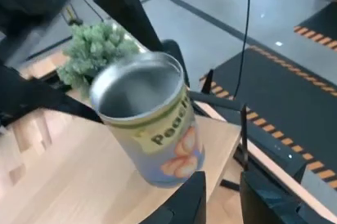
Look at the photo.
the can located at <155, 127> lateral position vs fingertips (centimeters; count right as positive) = -4.0
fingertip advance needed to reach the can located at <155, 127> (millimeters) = 68
